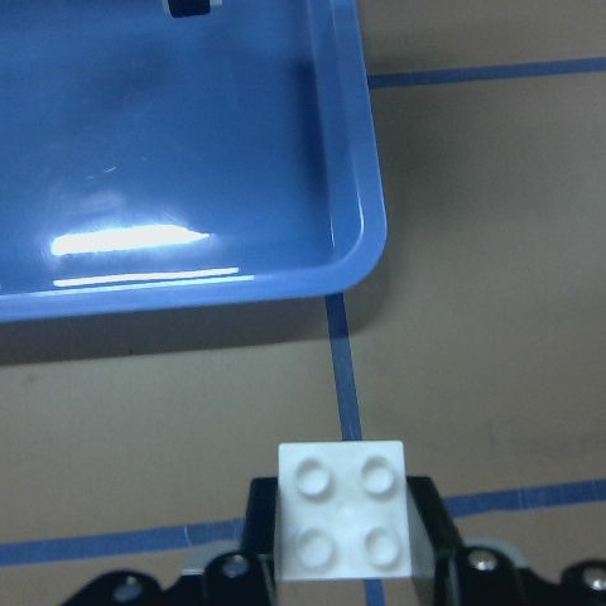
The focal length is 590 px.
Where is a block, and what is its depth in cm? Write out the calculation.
Location: (341, 524)
Edge pixels: (340, 443), (343, 577)
Apparent span = sqrt((343 - 340)^2 + (577 - 443)^2) = 134 px
Real span: about 3.1 cm
Depth = focal length * real span / apparent span = 590 * 3.1 / 134 = 13.6 cm
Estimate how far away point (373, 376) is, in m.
0.30
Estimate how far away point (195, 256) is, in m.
0.32
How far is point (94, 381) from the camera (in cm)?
30.3
